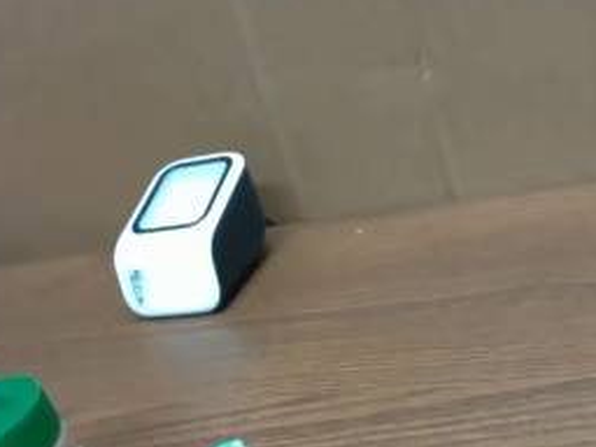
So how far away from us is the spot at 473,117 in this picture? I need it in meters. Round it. 0.61
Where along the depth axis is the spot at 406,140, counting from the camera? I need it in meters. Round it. 0.64
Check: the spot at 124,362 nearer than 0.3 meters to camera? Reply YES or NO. NO.
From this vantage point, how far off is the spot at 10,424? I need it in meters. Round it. 0.36
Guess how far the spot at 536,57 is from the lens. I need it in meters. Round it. 0.57
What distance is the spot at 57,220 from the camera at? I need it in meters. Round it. 0.83
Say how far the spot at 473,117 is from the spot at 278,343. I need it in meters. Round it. 0.25
